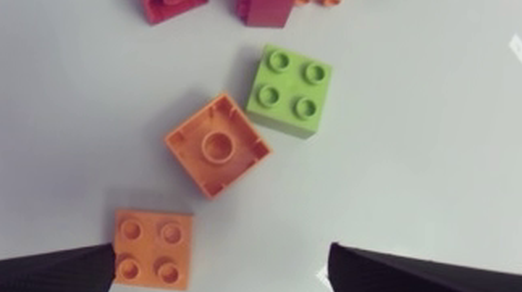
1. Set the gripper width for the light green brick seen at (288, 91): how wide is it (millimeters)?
Approximately 32 mm
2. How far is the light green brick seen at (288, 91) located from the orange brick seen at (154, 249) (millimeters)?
Approximately 85 mm
